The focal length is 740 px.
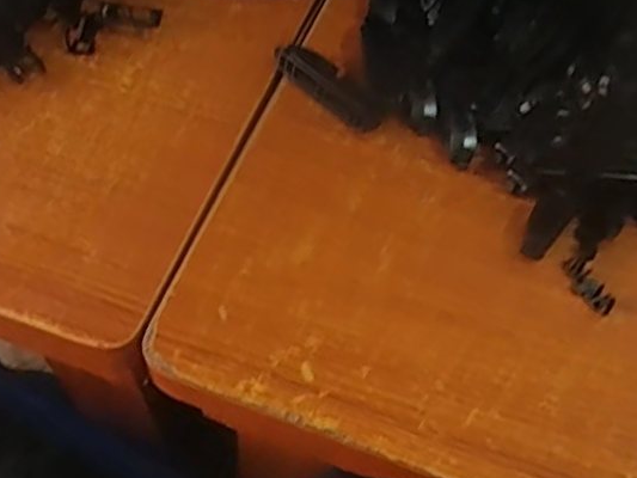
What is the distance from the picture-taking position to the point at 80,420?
709 millimetres

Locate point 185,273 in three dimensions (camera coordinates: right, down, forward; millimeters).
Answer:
(-69, 18, 384)

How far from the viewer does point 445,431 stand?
348mm

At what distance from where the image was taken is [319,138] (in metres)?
0.442

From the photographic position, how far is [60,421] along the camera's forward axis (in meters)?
0.714

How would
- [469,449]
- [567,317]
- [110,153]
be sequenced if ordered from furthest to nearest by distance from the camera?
[110,153] → [567,317] → [469,449]

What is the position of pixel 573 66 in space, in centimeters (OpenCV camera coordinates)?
(15.6, -10.6, 45.2)

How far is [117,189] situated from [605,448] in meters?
0.287

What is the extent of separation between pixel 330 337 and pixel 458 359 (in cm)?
6.5

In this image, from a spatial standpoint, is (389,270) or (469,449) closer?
(469,449)

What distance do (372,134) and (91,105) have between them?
0.173 metres

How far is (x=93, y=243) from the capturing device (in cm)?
39.1

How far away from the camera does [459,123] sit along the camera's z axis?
444mm

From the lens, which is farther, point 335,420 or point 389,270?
point 389,270

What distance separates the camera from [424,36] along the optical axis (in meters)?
0.472

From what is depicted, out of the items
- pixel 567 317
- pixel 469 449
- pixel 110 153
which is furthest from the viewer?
pixel 110 153

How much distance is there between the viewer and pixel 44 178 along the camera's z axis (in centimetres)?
41.3

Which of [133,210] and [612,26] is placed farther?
[612,26]

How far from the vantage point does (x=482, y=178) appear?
0.435m

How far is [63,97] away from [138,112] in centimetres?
4.9

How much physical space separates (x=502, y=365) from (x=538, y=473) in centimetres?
5.4

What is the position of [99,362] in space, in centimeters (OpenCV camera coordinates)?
(-14.5, 8.2, 48.6)

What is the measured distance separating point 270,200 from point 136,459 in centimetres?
41.2
